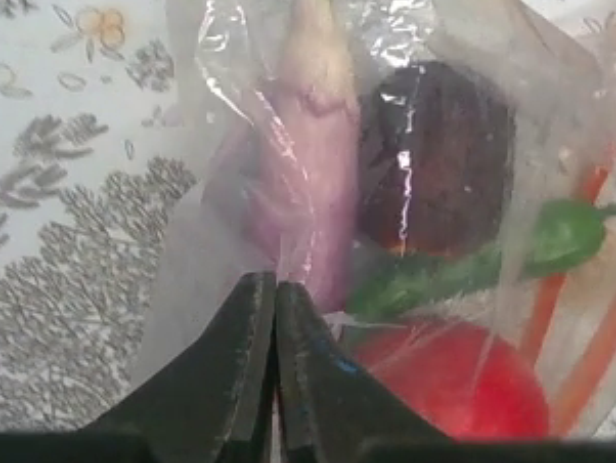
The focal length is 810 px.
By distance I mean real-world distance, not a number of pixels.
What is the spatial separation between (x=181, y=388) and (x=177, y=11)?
0.223m

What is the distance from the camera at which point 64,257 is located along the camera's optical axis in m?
0.296

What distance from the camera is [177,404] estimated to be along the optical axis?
86mm

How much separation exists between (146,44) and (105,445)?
27.0 cm

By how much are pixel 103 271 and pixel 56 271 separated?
0.056ft

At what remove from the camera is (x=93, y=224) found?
0.296m

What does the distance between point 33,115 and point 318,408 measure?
22.9 centimetres

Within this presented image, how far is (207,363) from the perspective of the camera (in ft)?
0.324

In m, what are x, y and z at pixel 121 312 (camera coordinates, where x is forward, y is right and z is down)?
(0.306, -0.071, 0.031)

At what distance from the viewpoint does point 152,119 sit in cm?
29.4

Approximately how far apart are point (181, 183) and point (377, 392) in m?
0.220

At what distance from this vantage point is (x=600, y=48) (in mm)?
332

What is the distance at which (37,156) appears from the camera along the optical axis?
0.940ft

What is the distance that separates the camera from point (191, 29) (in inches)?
11.42

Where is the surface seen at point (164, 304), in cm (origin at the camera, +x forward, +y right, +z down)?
(30.9, -5.5, 2.8)

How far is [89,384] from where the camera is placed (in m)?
0.308

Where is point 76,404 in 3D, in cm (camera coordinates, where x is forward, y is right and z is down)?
(30.9, -8.9, 6.6)

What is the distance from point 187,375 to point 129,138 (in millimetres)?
211
